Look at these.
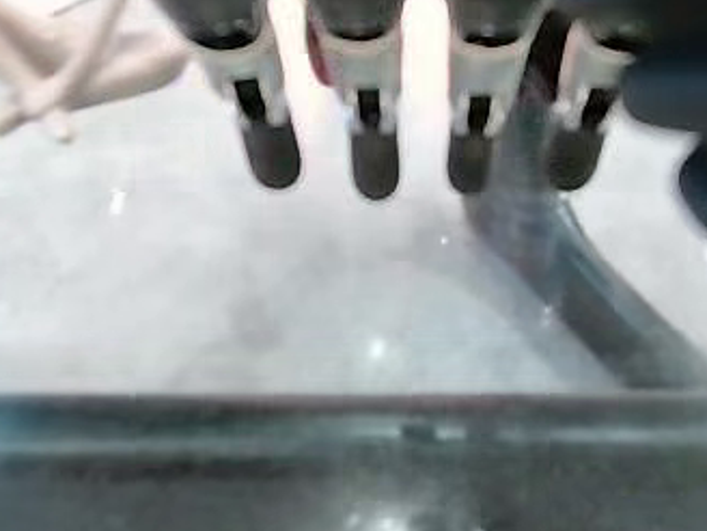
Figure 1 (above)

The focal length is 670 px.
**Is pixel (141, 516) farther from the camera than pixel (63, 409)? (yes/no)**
No

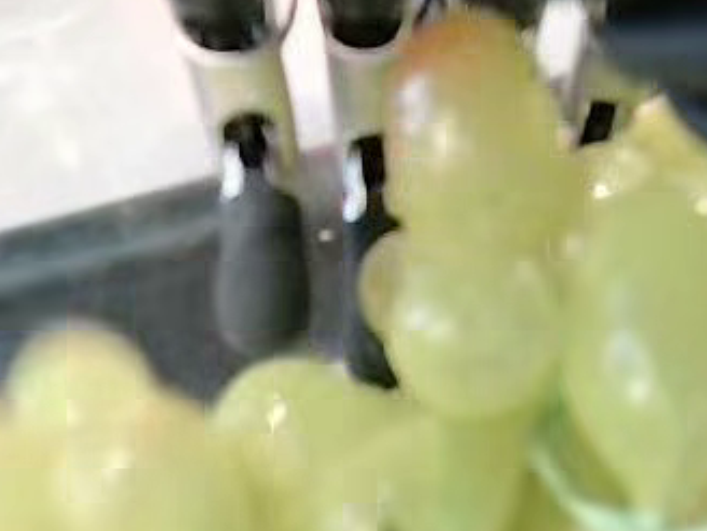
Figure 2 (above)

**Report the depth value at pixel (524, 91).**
Around 0.084 metres

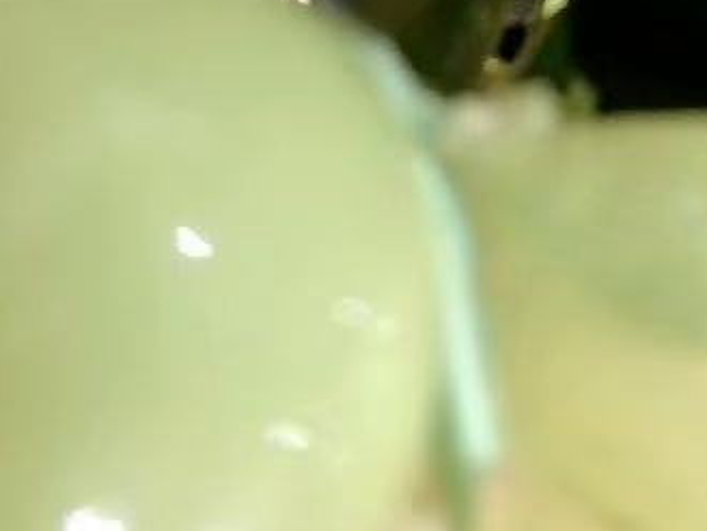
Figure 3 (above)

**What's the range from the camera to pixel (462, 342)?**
Around 0.062 metres

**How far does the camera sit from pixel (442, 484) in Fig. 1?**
Around 0.202 metres

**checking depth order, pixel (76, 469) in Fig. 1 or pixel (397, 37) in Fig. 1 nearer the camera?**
Pixel (397, 37) in Fig. 1

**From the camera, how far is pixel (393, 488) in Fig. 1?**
Around 0.203 metres

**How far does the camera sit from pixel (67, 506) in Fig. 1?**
Around 0.222 metres

